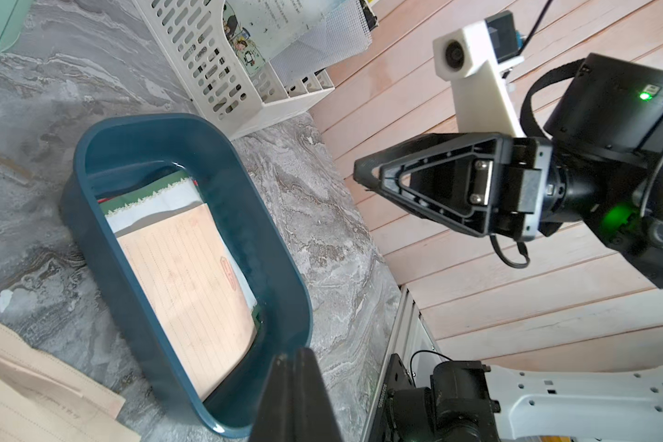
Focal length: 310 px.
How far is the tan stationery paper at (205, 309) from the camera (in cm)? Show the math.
Real size ~ 14.4 cm
Endpoints: (161, 221), (234, 366)
Size in pixels = sqrt((234 - 161)**2 + (366 - 221)**2) = 162 px
Distance from the camera = focal length * real size / size in pixels = 310 * 14.4 / 162 = 27.6 cm
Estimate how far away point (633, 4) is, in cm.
49.0
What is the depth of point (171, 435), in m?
0.24
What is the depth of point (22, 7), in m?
0.23
